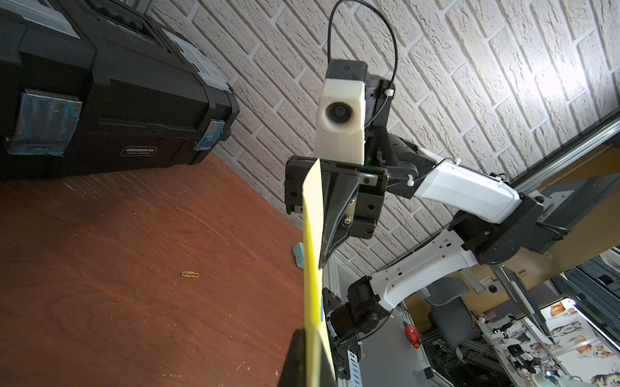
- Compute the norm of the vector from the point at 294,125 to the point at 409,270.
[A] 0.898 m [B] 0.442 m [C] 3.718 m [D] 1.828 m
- B
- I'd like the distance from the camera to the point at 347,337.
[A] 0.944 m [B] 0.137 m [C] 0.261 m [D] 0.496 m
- D
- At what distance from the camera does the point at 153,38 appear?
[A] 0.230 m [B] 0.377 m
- B
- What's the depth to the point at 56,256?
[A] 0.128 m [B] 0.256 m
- B
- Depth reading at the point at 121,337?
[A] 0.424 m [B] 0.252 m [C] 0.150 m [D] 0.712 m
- B
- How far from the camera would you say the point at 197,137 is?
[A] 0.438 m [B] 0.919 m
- A
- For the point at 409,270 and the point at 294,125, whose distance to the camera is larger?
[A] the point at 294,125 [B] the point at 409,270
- A
